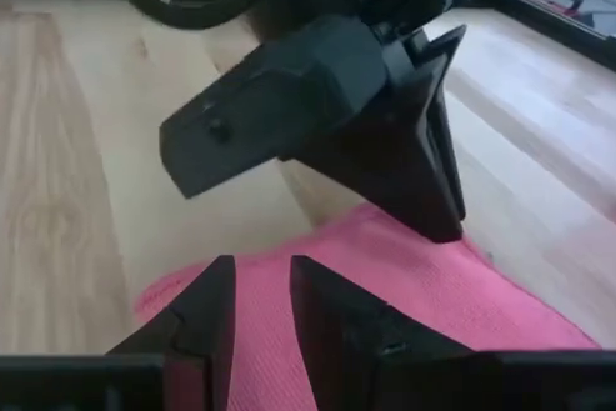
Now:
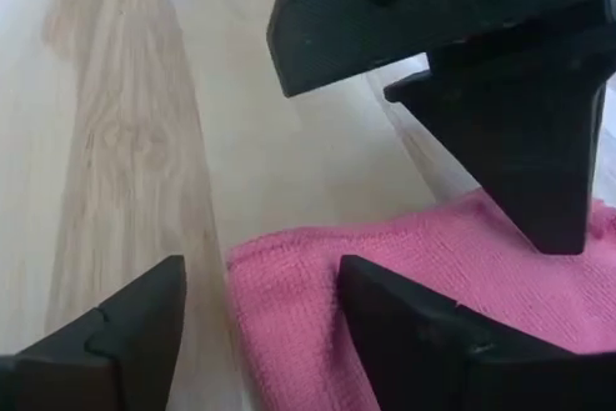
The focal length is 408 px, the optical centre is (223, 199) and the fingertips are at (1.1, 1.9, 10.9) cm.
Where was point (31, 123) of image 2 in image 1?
out of view
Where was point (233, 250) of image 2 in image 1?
[140, 295]
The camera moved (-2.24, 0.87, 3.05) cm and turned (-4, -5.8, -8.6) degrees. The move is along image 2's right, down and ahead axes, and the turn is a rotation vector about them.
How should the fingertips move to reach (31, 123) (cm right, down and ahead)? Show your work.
In image 1: out of view, so can't triangulate
Depth: about 14.0 cm
Right of the camera = (x - centre x) * depth / focal length = (31 - 223) * 14.0 / 408 = -6.6 cm
Down from the camera = (y - centre y) * depth / focal length = (123 - 199) * 14.0 / 408 = -2.6 cm
From the fingertips = (right, down, depth) - fingertips = (-6.6, -2.6, 14.0) - (1.1, 1.9, 10.9) = (-7.7, -4.5, 3.1) cm
Between the fingers? no
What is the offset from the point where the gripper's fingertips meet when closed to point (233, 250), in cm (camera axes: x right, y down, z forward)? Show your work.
In image 1: (140, 295)
Lens distortion: small
Without the rotation = (140, 295) rotated by (4, 5.8, 8.6) degrees = (172, 254)
Shift in x = 172 - 233 = -61 px
Pixels from centre = 172 - 223 = -51 px
Depth = (focal length * move right - pixels from centre * move ahead) / shift = (408 * (-2.24) - (-51) * 3.05) / (-61) = (-913.92 - (-155.55)) / (-61) = -758.37 / (-61) = 12.4 cm
Right of the camera = (x - centre x) * depth / focal length = (233 - 223) * 12.4 / 408 = 0.3 cm
Down from the camera = (y - centre y) * depth / focal length = (250 - 199) * 12.4 / 408 = 1.6 cm
From the fingertips = (right, down, depth) - fingertips = (0.3, 1.6, 12.4) - (1.1, 1.9, 10.9) = (-0.8, -0.3, 1.5) cm
Between the fingers? maybe
